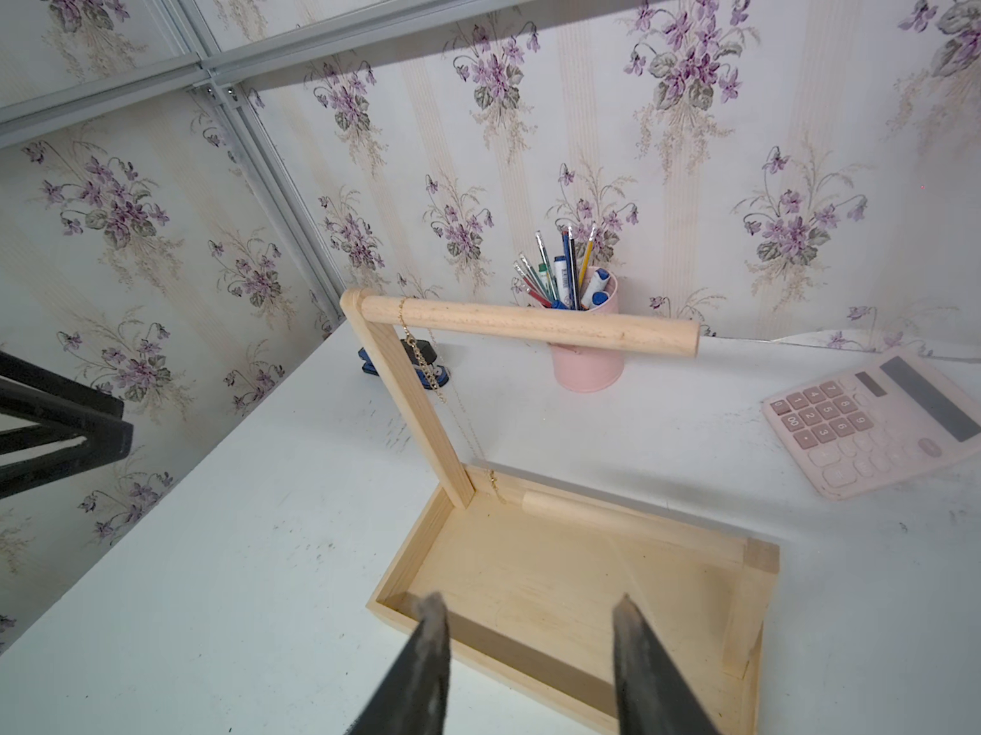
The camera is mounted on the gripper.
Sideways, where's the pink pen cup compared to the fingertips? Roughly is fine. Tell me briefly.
Looks like 0.07 m right.
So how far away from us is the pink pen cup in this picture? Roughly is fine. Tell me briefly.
That's 0.52 m.
